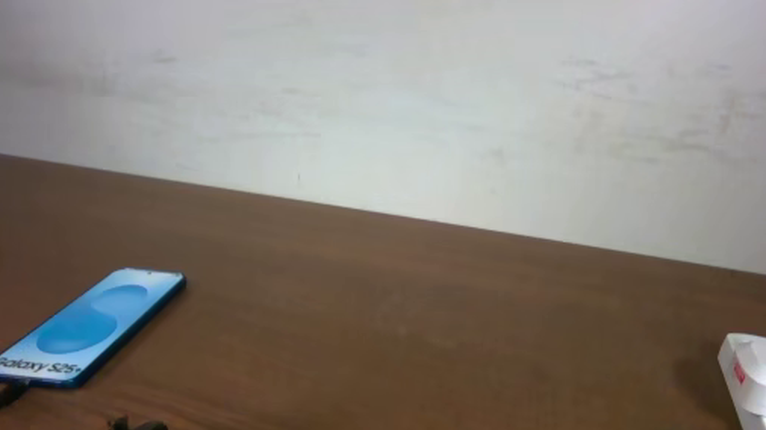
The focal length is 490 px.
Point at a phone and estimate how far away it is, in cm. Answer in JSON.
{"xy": [56, 358], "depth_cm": 36.2}
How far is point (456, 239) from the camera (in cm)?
60.1
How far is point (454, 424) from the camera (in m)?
0.335
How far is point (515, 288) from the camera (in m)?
0.502
